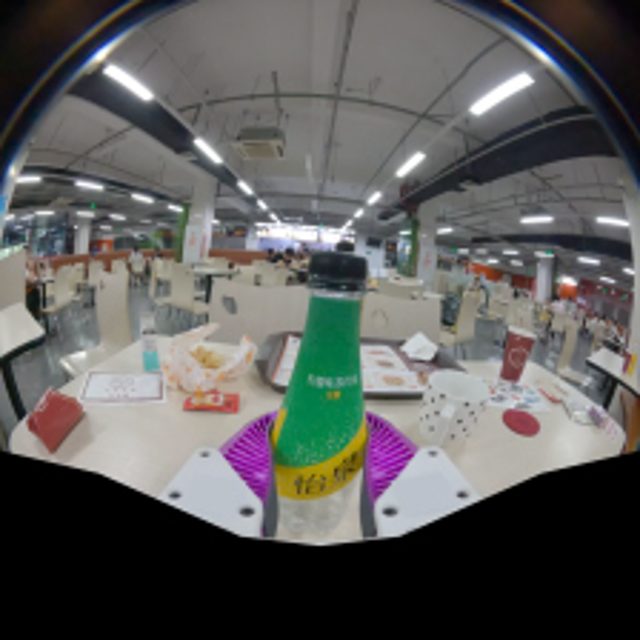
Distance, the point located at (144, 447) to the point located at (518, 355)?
roughly 71.9 cm

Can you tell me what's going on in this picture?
A gripper is at a table in a large dining hall, with a green-labelled drink bottle in front of it and a tray, a mug, a red cup and wrappers around it.

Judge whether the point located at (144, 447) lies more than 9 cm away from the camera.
yes

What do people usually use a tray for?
A tray is normally used for carrying food and drinks.

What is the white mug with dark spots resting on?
The spotted mug is resting on the light-coloured table.

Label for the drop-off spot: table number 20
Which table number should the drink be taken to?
Table number 20

